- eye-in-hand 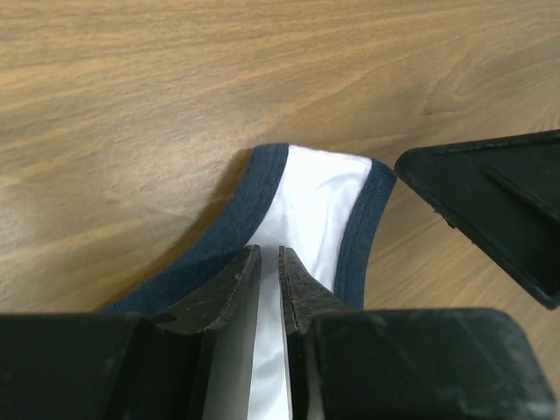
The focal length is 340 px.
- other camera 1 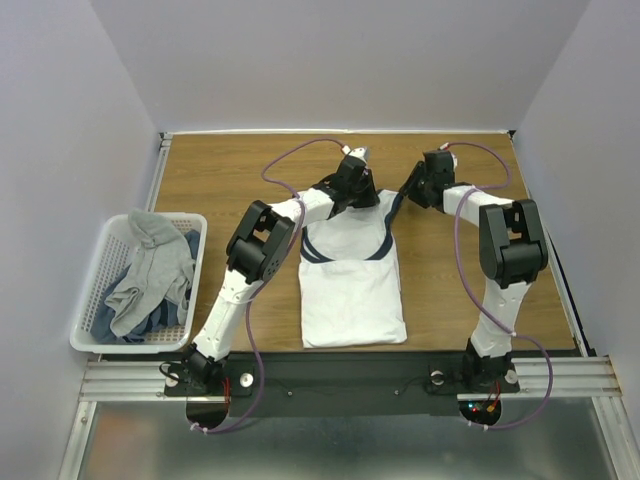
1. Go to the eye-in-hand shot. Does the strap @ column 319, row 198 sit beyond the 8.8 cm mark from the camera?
Yes.
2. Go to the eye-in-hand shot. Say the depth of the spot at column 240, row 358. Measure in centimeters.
9.3
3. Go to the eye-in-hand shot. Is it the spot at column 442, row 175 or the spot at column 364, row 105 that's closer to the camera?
spot at column 442, row 175
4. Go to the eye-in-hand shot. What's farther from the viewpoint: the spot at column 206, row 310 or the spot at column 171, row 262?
spot at column 171, row 262
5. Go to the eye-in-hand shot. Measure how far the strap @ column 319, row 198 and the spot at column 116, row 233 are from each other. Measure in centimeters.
9.4
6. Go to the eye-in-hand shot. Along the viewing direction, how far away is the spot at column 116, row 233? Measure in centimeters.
13.3
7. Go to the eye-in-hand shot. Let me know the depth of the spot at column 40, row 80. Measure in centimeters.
11.8
